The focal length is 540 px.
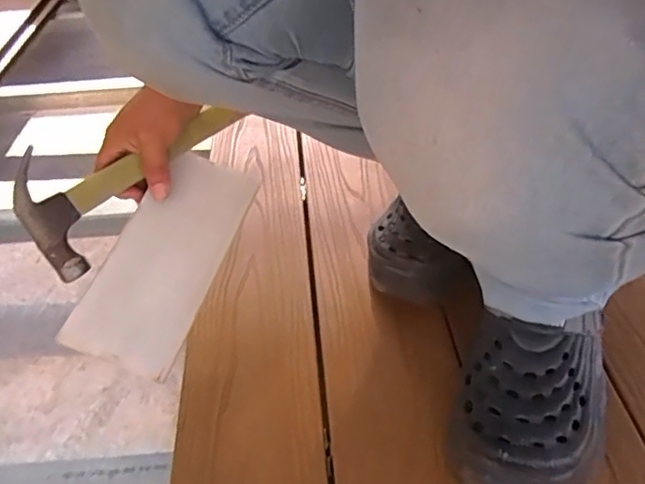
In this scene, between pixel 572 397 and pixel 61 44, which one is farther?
pixel 61 44

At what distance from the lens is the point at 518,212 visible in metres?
0.177

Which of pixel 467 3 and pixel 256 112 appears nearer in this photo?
pixel 467 3

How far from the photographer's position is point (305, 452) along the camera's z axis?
1.608 ft

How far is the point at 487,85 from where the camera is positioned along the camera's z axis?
146mm

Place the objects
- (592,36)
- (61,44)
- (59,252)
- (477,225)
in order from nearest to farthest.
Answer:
(592,36)
(477,225)
(59,252)
(61,44)

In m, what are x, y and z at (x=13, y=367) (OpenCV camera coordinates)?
(-0.415, 0.168, 0.722)

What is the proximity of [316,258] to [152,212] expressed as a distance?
21.3 cm

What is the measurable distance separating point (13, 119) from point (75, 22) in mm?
540

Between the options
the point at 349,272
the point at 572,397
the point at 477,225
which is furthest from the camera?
the point at 349,272

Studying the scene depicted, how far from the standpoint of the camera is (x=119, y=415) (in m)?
0.672

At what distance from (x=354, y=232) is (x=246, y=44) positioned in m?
0.385

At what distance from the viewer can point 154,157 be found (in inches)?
20.86

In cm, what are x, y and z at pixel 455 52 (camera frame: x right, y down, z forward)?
(3.6, -5.2, 14.8)

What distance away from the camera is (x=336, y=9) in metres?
0.362

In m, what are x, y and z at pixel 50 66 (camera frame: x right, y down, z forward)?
(-0.736, -0.475, 1.453)

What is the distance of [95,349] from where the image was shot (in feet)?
1.571

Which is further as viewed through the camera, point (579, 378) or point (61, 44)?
point (61, 44)

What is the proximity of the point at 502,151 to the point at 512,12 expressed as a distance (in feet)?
0.126

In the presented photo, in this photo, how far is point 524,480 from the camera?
41.4cm

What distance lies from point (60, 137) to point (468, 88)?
49.68 inches

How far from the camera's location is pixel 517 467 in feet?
1.370

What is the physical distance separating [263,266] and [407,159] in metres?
0.491
